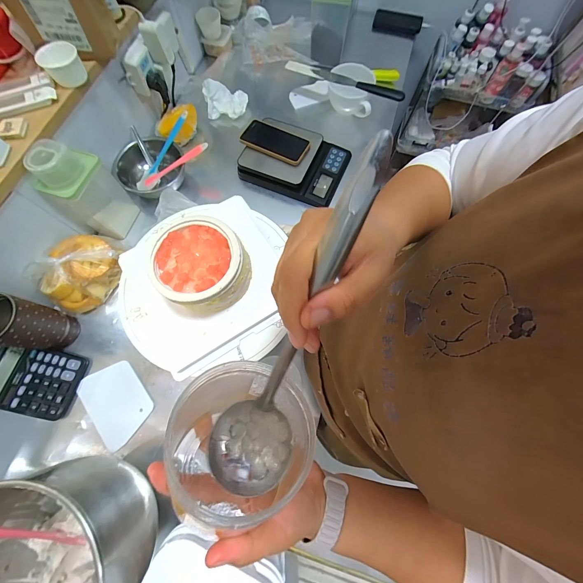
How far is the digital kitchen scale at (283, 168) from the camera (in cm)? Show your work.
Edge pixels: (239, 137), (343, 175)
Physical size ~ 27.3 cm
Size in the image = sqrt((343 - 239)**2 + (175 - 137)**2) = 111 px
Focal length ~ 260 px
Distance = focal length * physical size / size in the image = 260 * 27.3 / 111 = 63.9 cm
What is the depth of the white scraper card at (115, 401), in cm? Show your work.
Edge pixels: (91, 374), (128, 441)
Physical size ~ 14.8 cm
Size in the image = sqrt((128 - 91)**2 + (441 - 374)**2) = 77 px
Distance = focal length * physical size / size in the image = 260 * 14.8 / 77 = 50.0 cm
